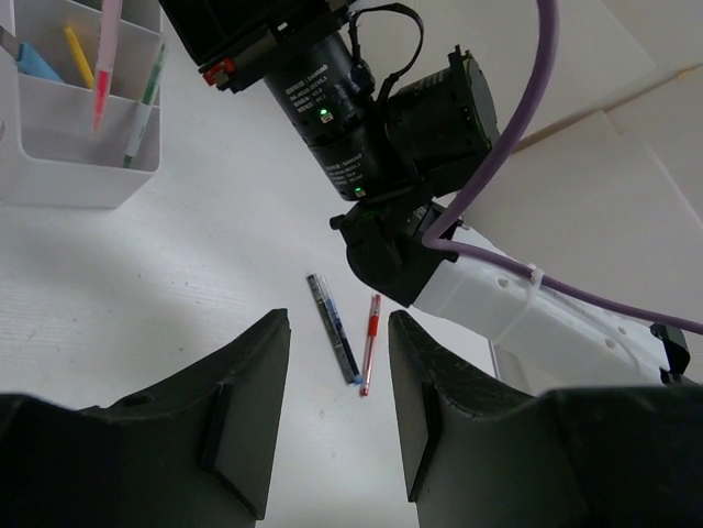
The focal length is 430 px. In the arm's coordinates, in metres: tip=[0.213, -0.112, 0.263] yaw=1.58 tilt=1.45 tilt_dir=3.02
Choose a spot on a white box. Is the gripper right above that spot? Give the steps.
White box: pixel (67, 147)
Where the gripper would land: (81, 416)
Error right in the picture ~ -0.072 m
Error up in the picture ~ 0.193 m
Picture right, in the arm's axes = (cos(yaw), sin(yaw)) = (cos(1.58), sin(1.58)) = (-0.009, 1.000)
Picture up, in the arm's axes = (-sin(yaw), cos(yaw)) = (-1.000, -0.009)
Move = error right * picture right + error up * picture up = -0.072 * (-0.009, 1.000) + 0.193 * (-1.000, -0.009) = (-0.192, -0.074) m
Target = tip + move = (0.213, -0.112) + (-0.192, -0.074) = (0.021, -0.186) m
Distance to move = sqrt((-0.192)**2 + (-0.074)**2) = 0.206 m
Lined up (within 0.02 m)? 0.206 >= 0.02, so no
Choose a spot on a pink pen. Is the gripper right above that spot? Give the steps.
Pink pen: pixel (111, 17)
Where the gripper would land: (81, 416)
Error right in the picture ~ -0.087 m, ignoring height (the point only appears right of the landing spot because of the viewpoint)
Error up in the picture ~ 0.198 m
Picture right, in the arm's axes = (cos(yaw), sin(yaw)) = (cos(1.58), sin(1.58)) = (-0.009, 1.000)
Picture up, in the arm's axes = (-sin(yaw), cos(yaw)) = (-1.000, -0.009)
Move = error right * picture right + error up * picture up = -0.087 * (-0.009, 1.000) + 0.198 * (-1.000, -0.009) = (-0.197, -0.089) m
Target = tip + move = (0.213, -0.112) + (-0.197, -0.089) = (0.016, -0.201) m
Distance to move = sqrt((-0.197)**2 + (-0.089)**2) = 0.216 m
Lined up (within 0.02 m)? 0.216 >= 0.02, so no
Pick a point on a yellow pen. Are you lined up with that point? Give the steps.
Yellow pen: pixel (79, 57)
Where the gripper would land: (81, 416)
Error right in the picture ~ -0.091 m
Error up in the picture ~ 0.227 m
Picture right, in the arm's axes = (cos(yaw), sin(yaw)) = (cos(1.58), sin(1.58)) = (-0.009, 1.000)
Picture up, in the arm's axes = (-sin(yaw), cos(yaw)) = (-1.000, -0.009)
Move = error right * picture right + error up * picture up = -0.091 * (-0.009, 1.000) + 0.227 * (-1.000, -0.009) = (-0.226, -0.093) m
Target = tip + move = (0.213, -0.112) + (-0.226, -0.093) = (-0.013, -0.205) m
Distance to move = sqrt((-0.226)**2 + (-0.093)**2) = 0.244 m
Lined up (within 0.02 m)? 0.244 >= 0.02, so no
